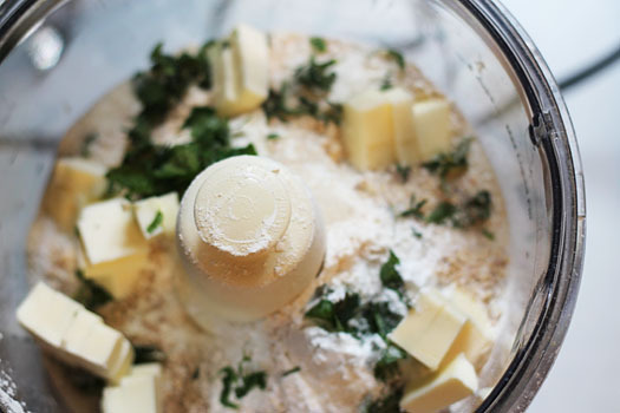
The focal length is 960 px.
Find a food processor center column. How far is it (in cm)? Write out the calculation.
Position in the image: (246, 240)
Endpoints: (211, 328), (273, 161)
Size in pixels = √((273 − 211)² + (328 − 161)²) = 178 px
Real size ≈ 4.4 cm
Depth = focal length × real size ÷ size in pixels = 960 × 4.4 ÷ 178 = 23.7 cm
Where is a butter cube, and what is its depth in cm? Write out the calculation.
Position in the image: (74, 333)
Endpoints: (24, 300), (128, 369)
Size in pixels = √((128 − 24)² + (369 − 300)²) = 125 px
Real size ≈ 3.3 cm
Depth = focal length × real size ÷ size in pixels = 960 × 3.3 ÷ 125 = 25.3 cm
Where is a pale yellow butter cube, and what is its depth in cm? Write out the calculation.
Position in the image: (112, 246)
Endpoints: (104, 202), (123, 297)
Size in pixels = √((123 − 104)² + (297 − 202)²) = 97 px
Real size ≈ 2.6 cm
Depth = focal length × real size ÷ size in pixels = 960 × 2.6 ÷ 97 = 25.7 cm
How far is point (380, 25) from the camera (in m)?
0.301
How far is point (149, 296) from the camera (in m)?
0.264
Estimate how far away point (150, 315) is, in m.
0.264
